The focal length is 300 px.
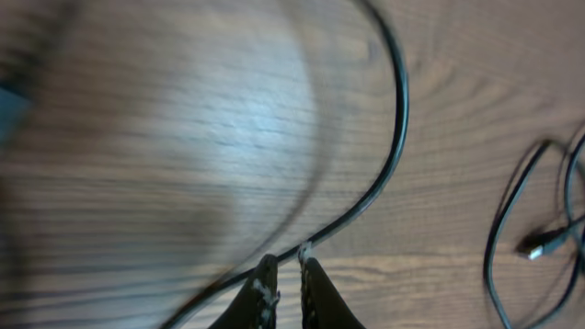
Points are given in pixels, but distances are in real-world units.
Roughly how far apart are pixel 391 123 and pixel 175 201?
0.392 feet

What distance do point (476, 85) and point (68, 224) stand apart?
23.0 cm

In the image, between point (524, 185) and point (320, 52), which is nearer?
point (320, 52)

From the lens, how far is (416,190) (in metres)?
0.18

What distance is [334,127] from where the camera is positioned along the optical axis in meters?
0.15

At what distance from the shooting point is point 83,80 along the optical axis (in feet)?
0.35

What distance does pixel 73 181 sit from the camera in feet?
0.37

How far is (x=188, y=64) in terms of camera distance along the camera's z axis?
0.12 m

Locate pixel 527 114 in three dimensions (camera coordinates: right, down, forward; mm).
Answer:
(173, -37, 217)

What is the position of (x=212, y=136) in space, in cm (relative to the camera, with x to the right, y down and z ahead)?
(-3.5, -1.2, 13.0)

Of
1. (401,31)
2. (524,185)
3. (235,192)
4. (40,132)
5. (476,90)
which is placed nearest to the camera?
(40,132)

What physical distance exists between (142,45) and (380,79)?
0.11 metres

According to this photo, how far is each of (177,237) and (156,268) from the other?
16 millimetres

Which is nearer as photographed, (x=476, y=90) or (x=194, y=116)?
(x=194, y=116)

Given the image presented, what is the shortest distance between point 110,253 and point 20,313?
0.118ft

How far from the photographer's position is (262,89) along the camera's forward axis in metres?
0.14

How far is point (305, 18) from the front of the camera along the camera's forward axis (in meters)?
0.14

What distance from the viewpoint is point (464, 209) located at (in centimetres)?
20.6

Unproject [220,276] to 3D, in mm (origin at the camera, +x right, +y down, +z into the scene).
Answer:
(-34, 53, 142)

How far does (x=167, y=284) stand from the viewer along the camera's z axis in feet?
0.43

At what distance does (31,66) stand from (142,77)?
3.4 centimetres

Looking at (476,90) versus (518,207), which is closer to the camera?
(476,90)

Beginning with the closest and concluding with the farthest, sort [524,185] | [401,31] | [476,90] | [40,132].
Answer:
1. [40,132]
2. [401,31]
3. [476,90]
4. [524,185]
